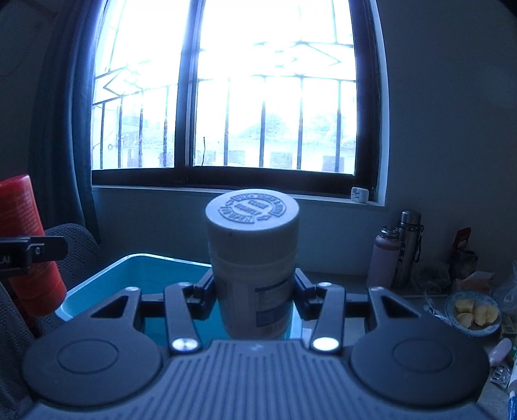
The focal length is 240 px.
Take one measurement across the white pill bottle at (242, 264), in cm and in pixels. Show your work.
Real size ~ 3.7 cm
Edges: (211, 264), (295, 264)
Apparent size = 295 - 211 = 84 px
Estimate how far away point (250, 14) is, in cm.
73.8
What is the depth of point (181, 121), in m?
0.846
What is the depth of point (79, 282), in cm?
68.0
